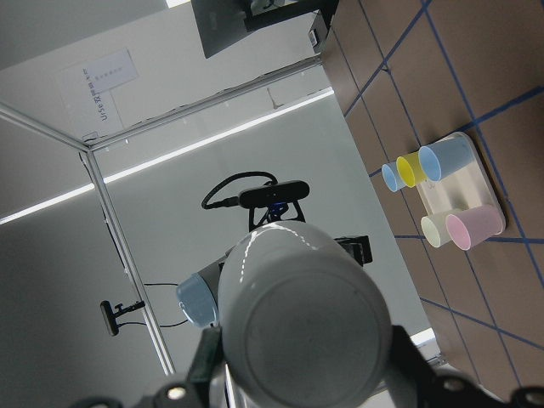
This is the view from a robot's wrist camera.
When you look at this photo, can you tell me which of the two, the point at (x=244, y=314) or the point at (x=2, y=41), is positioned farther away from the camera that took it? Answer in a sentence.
The more distant is the point at (x=2, y=41).
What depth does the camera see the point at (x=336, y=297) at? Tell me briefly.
Somewhere near 13.6cm.
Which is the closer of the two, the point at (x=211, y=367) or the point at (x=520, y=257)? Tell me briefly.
Should be the point at (x=211, y=367).
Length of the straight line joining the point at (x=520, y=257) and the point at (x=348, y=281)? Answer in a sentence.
It comes to 77.3cm.
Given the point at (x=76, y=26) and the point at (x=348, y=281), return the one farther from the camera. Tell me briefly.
Looks like the point at (x=76, y=26).
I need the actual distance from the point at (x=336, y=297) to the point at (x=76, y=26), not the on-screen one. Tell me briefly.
Roughly 311.8cm in a straight line.
